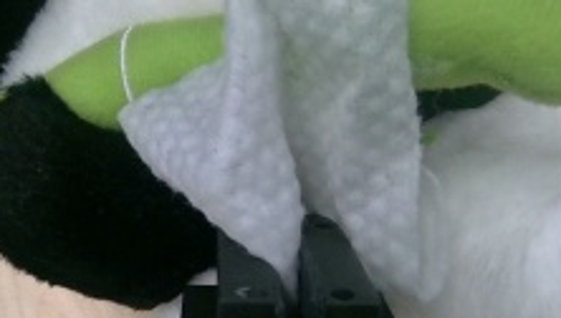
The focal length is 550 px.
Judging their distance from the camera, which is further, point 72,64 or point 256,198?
point 72,64

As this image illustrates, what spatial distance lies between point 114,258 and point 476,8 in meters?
0.080

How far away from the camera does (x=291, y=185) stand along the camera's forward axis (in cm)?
8.8

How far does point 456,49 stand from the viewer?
0.277ft

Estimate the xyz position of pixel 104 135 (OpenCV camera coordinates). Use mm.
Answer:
(-36, -5, 109)

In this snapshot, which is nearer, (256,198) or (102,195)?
(256,198)

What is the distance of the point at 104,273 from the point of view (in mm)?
112

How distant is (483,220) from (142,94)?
7.5 centimetres

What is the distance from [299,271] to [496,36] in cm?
4.5

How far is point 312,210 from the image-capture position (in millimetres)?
98

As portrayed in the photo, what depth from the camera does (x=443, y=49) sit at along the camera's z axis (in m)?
0.085

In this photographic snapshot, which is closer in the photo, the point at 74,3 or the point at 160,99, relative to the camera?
the point at 160,99

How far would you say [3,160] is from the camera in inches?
3.98

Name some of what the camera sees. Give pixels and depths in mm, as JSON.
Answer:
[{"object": "bamboo stalk", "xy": [504, 18], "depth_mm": 81}, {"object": "white wipe", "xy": [317, 102], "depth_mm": 89}]

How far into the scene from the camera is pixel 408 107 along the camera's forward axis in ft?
0.293

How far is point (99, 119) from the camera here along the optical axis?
0.107m

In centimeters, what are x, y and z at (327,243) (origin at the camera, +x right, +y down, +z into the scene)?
(0.7, 1.4, 8.9)

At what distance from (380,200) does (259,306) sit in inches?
1.27
